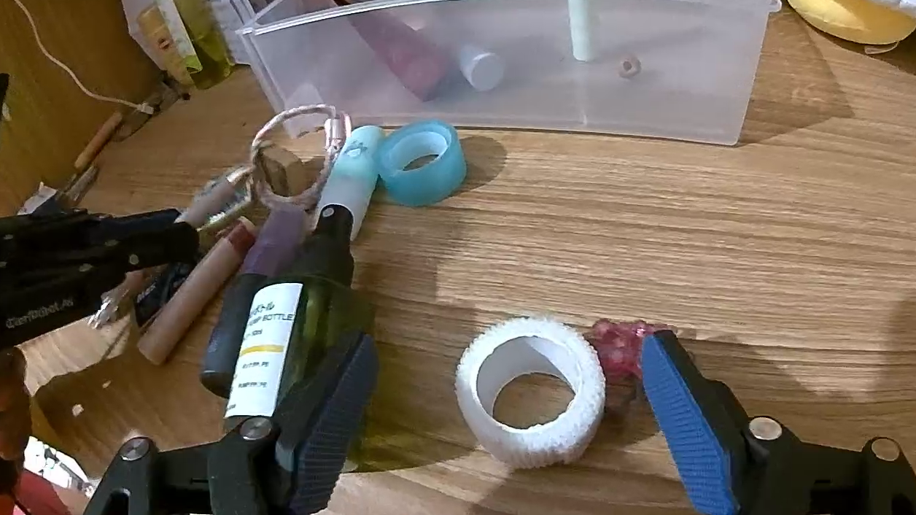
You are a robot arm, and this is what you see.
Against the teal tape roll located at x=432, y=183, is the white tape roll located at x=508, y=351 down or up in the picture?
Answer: Down
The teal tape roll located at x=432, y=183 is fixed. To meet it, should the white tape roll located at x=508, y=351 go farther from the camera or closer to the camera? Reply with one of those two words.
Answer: Farther
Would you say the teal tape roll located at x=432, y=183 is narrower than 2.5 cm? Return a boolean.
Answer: False
